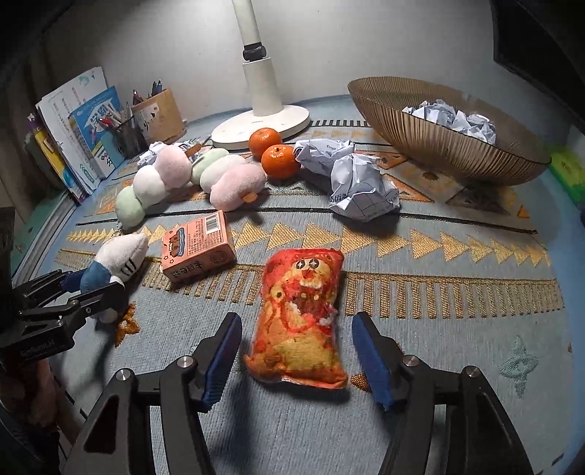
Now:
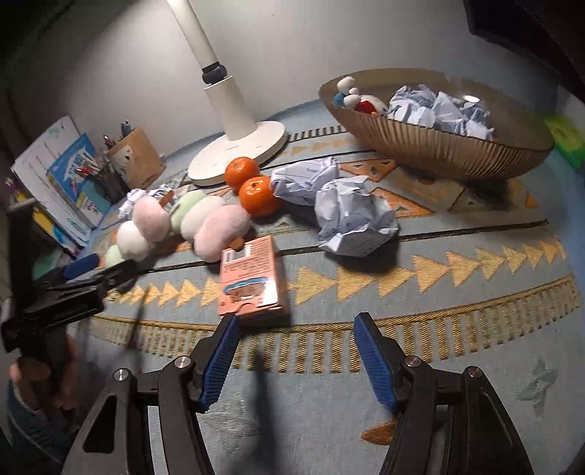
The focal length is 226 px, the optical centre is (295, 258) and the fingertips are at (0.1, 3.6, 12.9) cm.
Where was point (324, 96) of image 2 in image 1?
[351, 88]
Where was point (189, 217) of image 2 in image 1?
[209, 170]
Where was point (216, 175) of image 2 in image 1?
[239, 141]
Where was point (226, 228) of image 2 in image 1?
[242, 183]
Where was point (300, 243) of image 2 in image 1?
[311, 204]
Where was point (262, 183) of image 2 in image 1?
[285, 149]
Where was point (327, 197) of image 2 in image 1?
[343, 166]
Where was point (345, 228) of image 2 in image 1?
[355, 193]
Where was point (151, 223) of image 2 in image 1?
[175, 168]
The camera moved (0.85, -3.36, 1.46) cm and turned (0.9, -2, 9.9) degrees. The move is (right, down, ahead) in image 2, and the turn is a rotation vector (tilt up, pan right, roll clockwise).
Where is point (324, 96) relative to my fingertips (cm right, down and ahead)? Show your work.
Same point in image 1: (351, 88)
Lens distortion: too large to triangulate
Depth by eye ≈ 18.8 cm
Right of the camera ≈ 3.0 cm
Down from the camera ≈ -16.8 cm
Offset = (right, down, depth) - fingertips = (3.0, -16.8, 18.8) - (0.1, 3.6, 12.9) = (2.9, -20.4, 5.9) cm
Would the fingertips close on that exact spot? no
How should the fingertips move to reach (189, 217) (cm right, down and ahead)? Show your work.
Same point in image 1: (209, 170)
Lens distortion: too large to triangulate
Depth by eye ≈ 19.4 cm
Right of the camera ≈ -10.0 cm
Down from the camera ≈ -3.9 cm
Offset = (right, down, depth) - fingertips = (-10.0, -3.9, 19.4) - (0.1, 3.6, 12.9) = (-10.1, -7.5, 6.5) cm
Would the fingertips close on that exact spot? no
